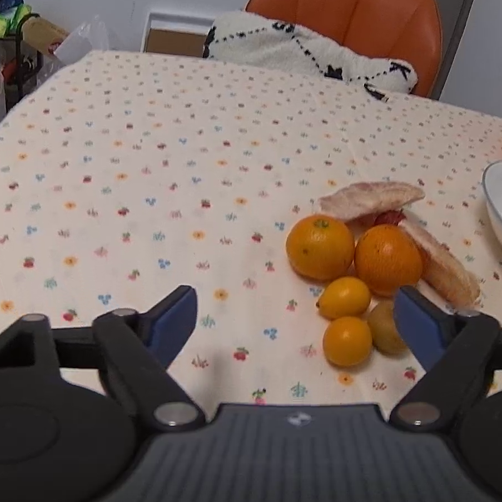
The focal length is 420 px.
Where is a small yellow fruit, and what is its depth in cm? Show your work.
Location: (346, 296)
Edges: (317, 302), (369, 293)
Apparent size = √((369 - 317)² + (302 - 293)²) = 53 px
Physical size ≈ 2.8 cm
Distance from the camera = focal length · physical size / apparent size = 420 · 2.8 / 53 = 22.2 cm
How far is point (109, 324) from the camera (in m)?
0.090
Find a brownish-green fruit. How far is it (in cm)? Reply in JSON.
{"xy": [380, 318], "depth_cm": 20.0}
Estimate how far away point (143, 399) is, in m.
0.063
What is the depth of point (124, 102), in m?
0.370
